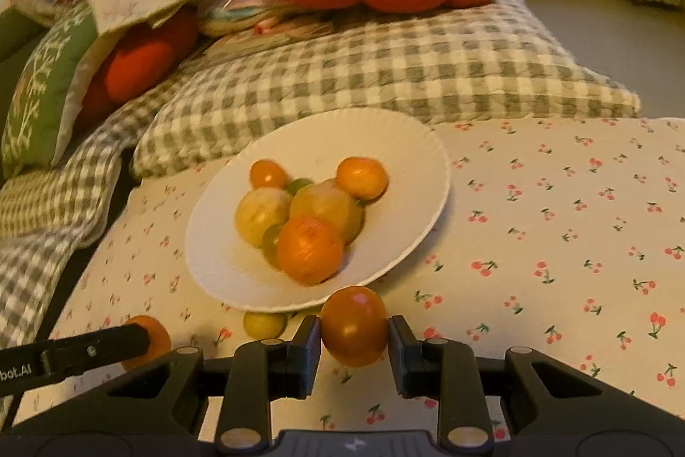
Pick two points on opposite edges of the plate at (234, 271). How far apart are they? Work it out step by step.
Physical size ≈ 20.9 cm
Edges: (186, 262), (446, 154)
Apparent size = √((446 − 186)² + (262 − 154)²) = 282 px
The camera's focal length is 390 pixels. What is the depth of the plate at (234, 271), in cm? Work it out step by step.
Depth = focal length × physical size ÷ apparent size = 390 × 20.9 ÷ 282 = 28.9 cm
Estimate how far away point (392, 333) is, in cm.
12.5
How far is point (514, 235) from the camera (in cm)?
26.4
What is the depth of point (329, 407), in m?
0.21
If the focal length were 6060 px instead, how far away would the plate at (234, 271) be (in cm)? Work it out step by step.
Depth = focal length × physical size ÷ apparent size = 6060 × 20.9 ÷ 282 = 449.1 cm
